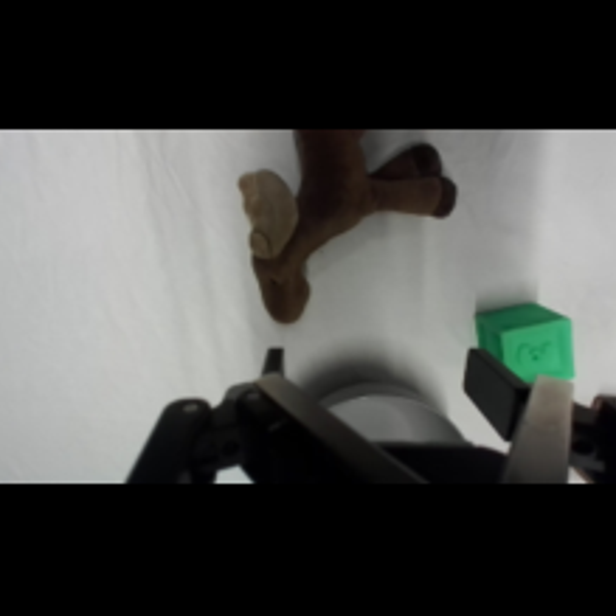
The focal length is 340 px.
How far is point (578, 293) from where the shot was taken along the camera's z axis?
0.32 m

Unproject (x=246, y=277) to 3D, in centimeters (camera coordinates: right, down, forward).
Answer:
(-5.9, -2.9, 32.3)

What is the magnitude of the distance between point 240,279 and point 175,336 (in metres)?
0.09

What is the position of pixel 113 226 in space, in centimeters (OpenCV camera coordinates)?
(-17.9, -7.5, 31.4)

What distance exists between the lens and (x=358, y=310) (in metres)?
0.33

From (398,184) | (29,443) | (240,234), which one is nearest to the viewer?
(398,184)

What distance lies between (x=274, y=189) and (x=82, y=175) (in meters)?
0.18

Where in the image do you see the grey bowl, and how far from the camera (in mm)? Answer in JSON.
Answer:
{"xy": [369, 412], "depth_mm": 355}

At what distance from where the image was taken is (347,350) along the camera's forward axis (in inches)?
13.35

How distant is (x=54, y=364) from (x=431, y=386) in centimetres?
38.8

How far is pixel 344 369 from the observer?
1.130 ft

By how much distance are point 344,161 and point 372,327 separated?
156 millimetres

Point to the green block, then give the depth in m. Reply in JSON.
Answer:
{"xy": [524, 341], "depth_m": 0.283}

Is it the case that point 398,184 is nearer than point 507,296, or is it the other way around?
point 398,184

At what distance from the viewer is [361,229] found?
309mm

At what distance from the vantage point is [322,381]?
1.142ft

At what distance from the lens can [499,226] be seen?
306 millimetres

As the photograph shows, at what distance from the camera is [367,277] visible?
32.0 cm

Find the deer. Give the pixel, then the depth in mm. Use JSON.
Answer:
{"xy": [333, 203], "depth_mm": 255}
